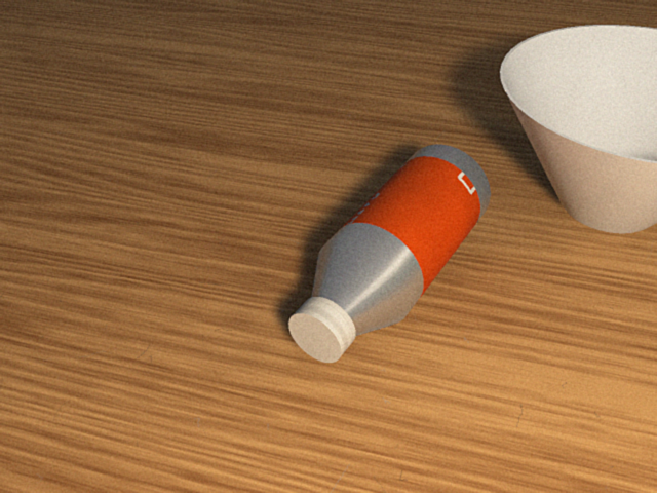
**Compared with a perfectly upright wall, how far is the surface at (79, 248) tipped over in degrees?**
90

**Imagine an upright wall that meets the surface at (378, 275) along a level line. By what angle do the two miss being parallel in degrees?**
47

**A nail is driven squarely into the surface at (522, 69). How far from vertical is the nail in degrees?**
59

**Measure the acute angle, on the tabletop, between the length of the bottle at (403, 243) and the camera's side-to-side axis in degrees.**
57

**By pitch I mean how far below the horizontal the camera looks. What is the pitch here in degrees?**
41

